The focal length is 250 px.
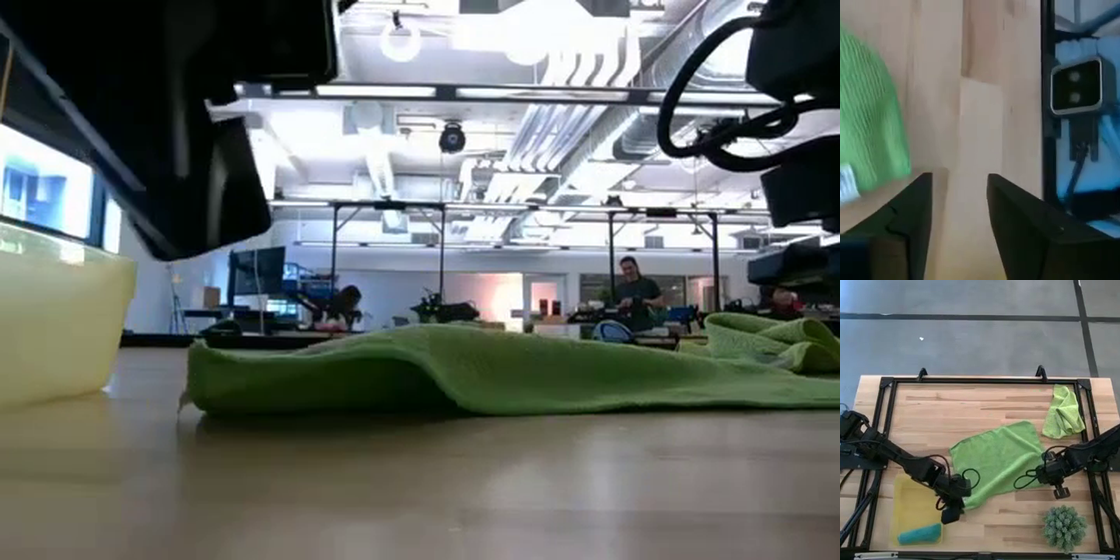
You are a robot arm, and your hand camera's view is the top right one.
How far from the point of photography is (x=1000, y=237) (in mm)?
91

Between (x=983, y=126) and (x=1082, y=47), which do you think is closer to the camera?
(x=983, y=126)

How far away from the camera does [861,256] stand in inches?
1.28

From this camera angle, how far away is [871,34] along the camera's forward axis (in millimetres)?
133

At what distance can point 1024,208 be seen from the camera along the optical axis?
0.248 ft

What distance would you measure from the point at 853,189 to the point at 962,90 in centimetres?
9.4

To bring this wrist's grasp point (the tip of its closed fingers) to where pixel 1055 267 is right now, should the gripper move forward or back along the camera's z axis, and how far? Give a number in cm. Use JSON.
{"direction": "back", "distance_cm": 5.0}

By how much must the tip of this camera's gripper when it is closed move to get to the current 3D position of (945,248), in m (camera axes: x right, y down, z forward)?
(-0.015, 0.048, 0.046)

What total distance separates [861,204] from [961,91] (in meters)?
0.10

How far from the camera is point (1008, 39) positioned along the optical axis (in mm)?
201

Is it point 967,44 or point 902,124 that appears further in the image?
point 967,44

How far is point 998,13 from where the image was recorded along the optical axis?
19.6cm

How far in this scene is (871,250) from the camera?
33 millimetres

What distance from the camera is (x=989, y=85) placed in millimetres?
186

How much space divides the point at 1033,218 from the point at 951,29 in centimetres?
14.1

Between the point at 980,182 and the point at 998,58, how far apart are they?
3.67 inches

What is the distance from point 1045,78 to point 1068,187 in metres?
0.10

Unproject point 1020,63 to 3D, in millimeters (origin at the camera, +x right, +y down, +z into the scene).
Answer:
(31, -61, 208)

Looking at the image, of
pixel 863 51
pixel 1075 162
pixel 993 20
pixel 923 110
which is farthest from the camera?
pixel 1075 162

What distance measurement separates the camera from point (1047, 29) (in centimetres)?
23.1

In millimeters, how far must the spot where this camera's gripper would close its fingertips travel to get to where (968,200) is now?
62

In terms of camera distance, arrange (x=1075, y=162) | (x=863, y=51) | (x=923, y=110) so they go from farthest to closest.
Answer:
(x=1075, y=162), (x=923, y=110), (x=863, y=51)

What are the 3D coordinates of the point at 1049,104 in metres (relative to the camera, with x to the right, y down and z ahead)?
(0.058, -0.030, 0.226)

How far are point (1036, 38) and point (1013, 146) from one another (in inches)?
3.80

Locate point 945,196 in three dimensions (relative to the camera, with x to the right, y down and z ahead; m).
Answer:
(-0.022, 0.036, 0.157)

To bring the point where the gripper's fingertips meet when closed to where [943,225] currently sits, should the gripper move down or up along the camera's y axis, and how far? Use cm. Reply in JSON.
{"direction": "down", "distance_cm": 3.4}

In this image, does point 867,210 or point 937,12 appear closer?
point 867,210
